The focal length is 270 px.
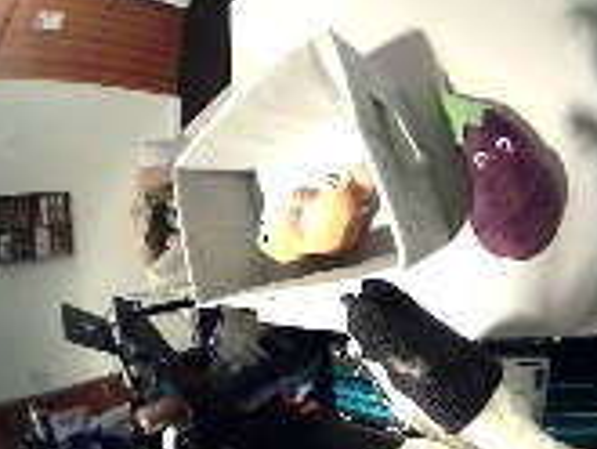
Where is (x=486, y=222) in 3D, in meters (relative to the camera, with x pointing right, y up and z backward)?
(0.169, 0.004, -0.213)

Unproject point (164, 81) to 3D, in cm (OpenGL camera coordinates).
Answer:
(-147.8, 156.1, -266.6)

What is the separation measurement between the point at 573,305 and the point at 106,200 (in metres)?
2.874

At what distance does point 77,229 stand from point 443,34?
2.723m

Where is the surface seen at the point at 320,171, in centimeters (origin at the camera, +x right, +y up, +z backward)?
(3.2, 8.1, -41.5)

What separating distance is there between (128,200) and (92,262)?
64.3 centimetres

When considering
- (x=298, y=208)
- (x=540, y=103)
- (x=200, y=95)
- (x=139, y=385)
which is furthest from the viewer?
(x=200, y=95)

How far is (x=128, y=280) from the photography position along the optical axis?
2.264 meters

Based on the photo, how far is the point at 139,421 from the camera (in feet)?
2.088

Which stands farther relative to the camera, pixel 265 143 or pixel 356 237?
pixel 265 143

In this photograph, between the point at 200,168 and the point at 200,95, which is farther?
the point at 200,95

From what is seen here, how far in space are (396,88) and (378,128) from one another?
145 millimetres

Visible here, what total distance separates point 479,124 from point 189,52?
130.18 inches

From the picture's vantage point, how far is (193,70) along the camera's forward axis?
8.327 feet

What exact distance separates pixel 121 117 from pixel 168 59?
0.907 metres

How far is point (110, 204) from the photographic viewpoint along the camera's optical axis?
223.1 cm

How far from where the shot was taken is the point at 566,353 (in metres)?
0.217

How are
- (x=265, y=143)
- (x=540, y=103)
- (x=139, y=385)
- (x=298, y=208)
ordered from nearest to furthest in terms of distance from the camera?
1. (x=540, y=103)
2. (x=298, y=208)
3. (x=265, y=143)
4. (x=139, y=385)

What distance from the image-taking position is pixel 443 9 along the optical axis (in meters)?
0.276

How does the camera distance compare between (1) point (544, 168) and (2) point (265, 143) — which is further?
(2) point (265, 143)

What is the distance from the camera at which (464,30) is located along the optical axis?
0.856ft

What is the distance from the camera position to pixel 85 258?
2024mm

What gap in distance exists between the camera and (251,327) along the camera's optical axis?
4.036ft
